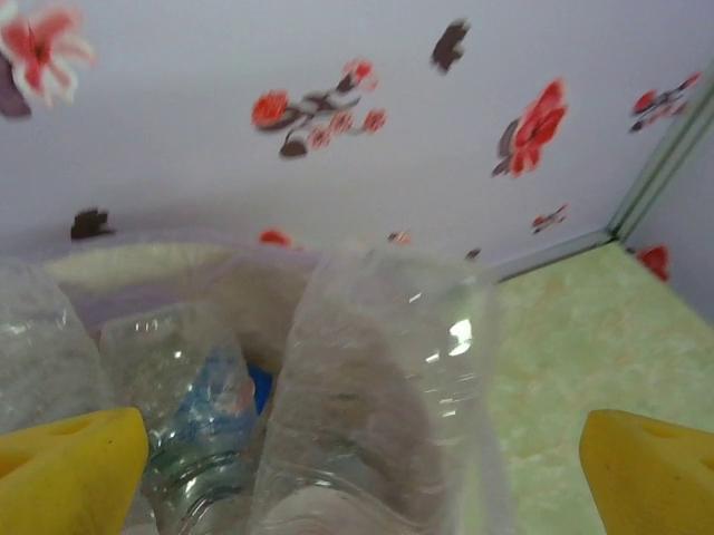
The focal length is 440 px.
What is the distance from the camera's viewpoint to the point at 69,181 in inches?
12.36

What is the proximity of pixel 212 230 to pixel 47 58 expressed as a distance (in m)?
0.174

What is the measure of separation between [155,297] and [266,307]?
6.2cm

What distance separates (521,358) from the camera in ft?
1.798

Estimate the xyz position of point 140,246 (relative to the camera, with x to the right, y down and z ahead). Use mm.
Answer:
(-115, -11, 231)

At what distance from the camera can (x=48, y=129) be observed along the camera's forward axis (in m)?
0.286

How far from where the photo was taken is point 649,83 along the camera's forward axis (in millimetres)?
523

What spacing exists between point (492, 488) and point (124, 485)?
44.0cm

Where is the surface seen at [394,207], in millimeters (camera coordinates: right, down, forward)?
(41, -65, 483)

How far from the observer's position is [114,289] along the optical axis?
0.236 m

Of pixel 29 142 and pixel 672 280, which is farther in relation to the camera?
pixel 672 280

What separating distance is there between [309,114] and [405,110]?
9.4 cm

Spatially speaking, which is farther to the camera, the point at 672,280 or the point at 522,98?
the point at 672,280

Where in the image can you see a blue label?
(192, 402)

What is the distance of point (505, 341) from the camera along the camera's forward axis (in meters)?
0.563

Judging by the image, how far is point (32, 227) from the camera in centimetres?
32.6

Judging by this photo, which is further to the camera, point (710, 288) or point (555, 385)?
point (710, 288)

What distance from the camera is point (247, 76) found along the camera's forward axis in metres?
0.318
